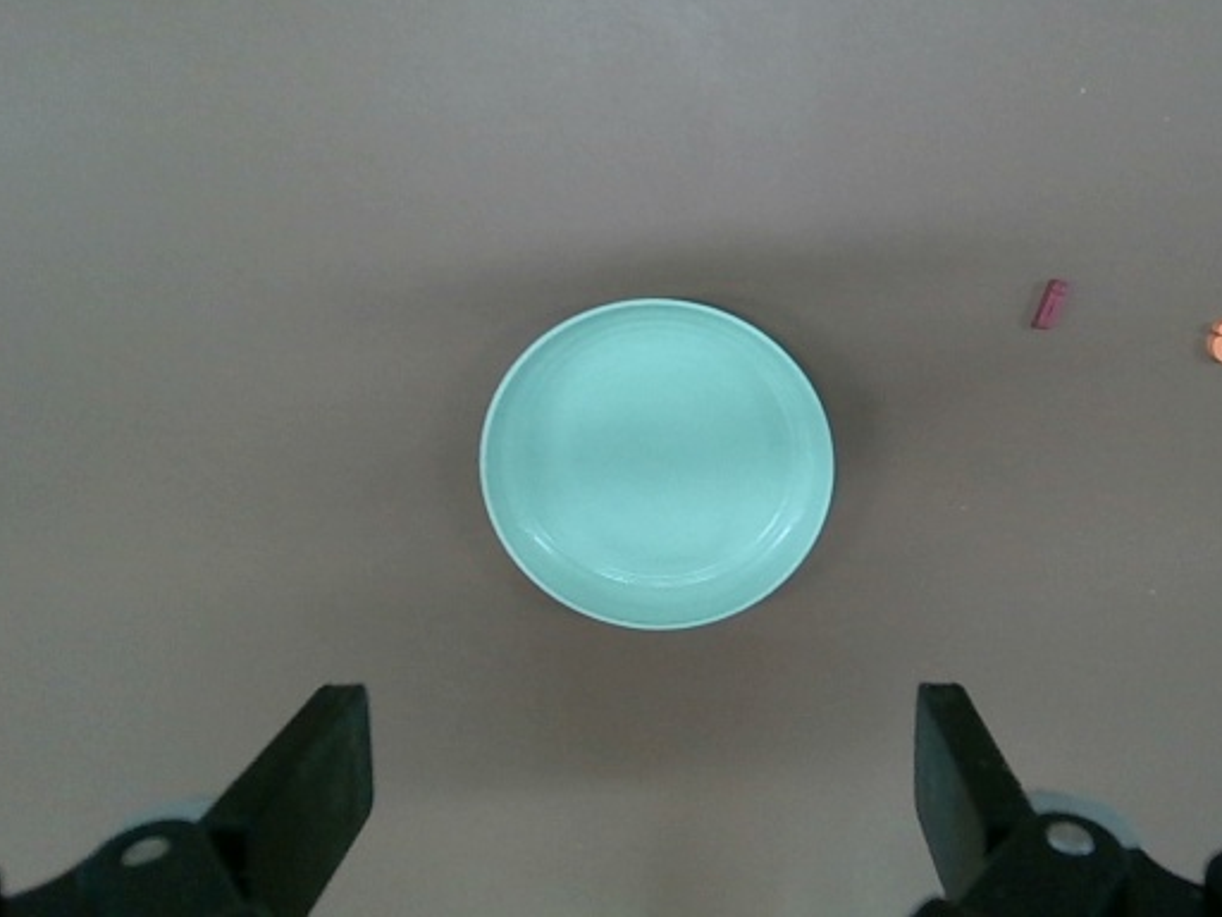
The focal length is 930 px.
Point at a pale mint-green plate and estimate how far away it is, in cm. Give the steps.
Pixel: (657, 452)
Edges: (480, 464), (831, 464)
Apparent size = 831 − 480 = 351 px
Physical size ≈ 19.6 cm
Distance from the camera = focal length × physical size / apparent size = 930 × 19.6 / 351 = 51.9 cm
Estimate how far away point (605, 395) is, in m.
0.53
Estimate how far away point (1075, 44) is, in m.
0.49
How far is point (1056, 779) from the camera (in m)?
0.60
